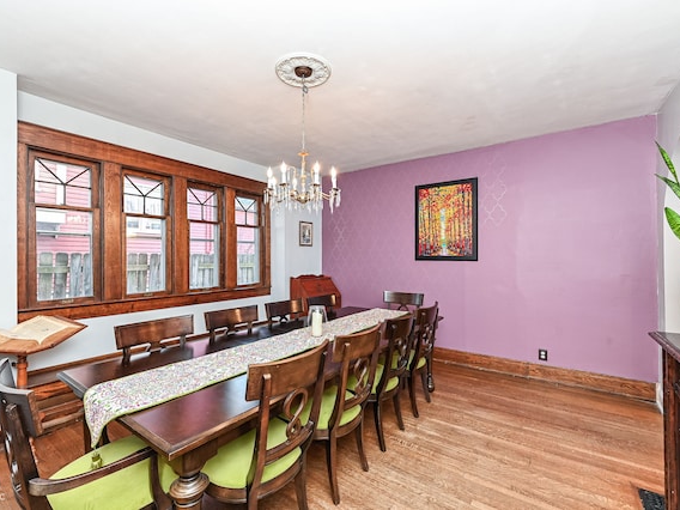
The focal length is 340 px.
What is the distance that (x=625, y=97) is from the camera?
279cm

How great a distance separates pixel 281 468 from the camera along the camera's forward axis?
1.45 meters

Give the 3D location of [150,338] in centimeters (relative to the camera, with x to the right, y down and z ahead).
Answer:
(-122, 53, 217)

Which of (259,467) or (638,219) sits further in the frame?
(638,219)

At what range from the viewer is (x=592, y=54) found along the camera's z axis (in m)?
2.19

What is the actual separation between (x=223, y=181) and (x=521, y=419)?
12.9 feet

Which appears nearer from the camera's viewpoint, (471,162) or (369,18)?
(369,18)

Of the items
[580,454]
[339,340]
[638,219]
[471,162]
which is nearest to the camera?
[339,340]

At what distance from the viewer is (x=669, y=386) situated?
141 centimetres

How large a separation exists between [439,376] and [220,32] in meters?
3.63

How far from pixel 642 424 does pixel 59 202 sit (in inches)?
202

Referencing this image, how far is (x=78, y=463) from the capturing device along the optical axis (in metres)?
1.35

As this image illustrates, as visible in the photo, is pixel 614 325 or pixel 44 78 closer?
pixel 44 78

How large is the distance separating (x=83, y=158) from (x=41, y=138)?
1.07ft

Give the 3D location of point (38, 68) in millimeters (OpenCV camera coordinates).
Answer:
(-2072, -1280, 2301)

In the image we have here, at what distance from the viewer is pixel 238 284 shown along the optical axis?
176 inches

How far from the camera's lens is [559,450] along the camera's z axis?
233 centimetres

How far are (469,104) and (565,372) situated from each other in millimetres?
2823

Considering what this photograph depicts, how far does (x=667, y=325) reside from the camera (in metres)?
2.79

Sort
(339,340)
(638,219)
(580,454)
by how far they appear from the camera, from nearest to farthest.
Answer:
(339,340), (580,454), (638,219)

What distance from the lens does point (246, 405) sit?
1.37 m

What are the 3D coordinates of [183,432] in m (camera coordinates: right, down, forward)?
(-0.54, 0.61, 1.16)

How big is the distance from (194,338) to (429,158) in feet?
11.8
